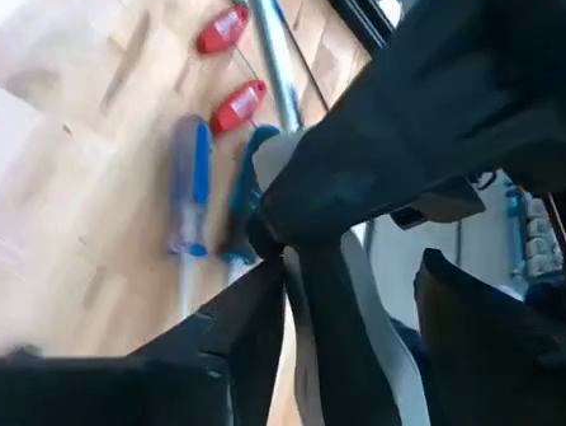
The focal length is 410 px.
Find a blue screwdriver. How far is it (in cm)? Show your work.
Location: (189, 185)
Edges: (170, 216), (205, 217)
Apparent size = sqrt((205 - 170)**2 + (217 - 216)**2) = 35 px
Real size ~ 2.3 cm
Distance = focal length * real size / apparent size = 410 * 2.3 / 35 = 26.9 cm
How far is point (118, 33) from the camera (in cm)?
29.4
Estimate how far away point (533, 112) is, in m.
0.087
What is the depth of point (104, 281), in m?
0.254
